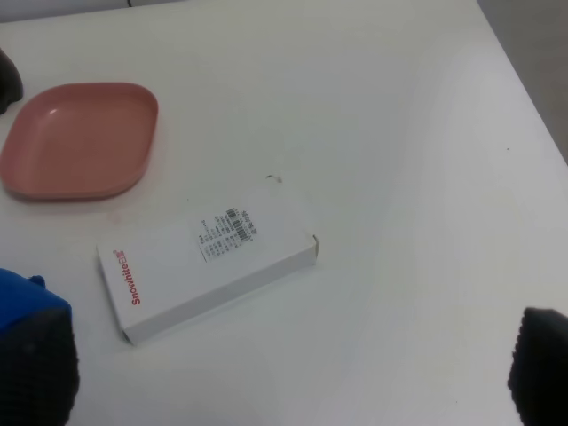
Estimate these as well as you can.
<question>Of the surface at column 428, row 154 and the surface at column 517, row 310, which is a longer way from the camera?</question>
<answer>The surface at column 428, row 154</answer>
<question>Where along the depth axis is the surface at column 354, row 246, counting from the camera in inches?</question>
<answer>16.6 inches</answer>
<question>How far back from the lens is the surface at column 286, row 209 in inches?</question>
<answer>16.4 inches</answer>
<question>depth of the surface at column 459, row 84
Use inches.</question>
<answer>20.6 inches</answer>
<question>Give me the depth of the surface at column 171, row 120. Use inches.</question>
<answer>20.2 inches</answer>
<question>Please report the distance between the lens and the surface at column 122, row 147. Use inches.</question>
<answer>19.3 inches</answer>
